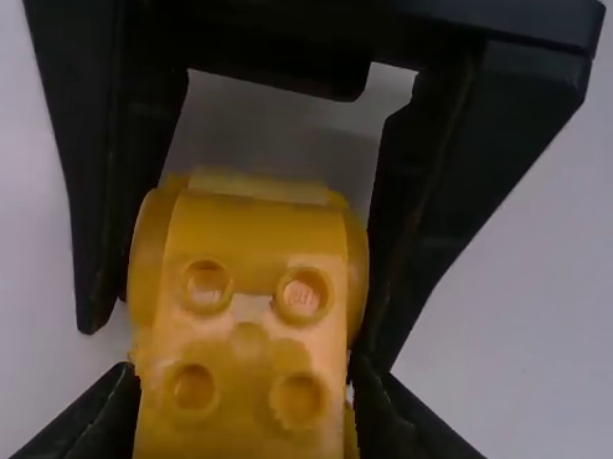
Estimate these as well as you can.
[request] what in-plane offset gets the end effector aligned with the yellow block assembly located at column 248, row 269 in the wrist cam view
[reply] right: 0.000 meters, up: 0.024 meters
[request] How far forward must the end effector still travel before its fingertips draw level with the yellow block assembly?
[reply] 0.007 meters
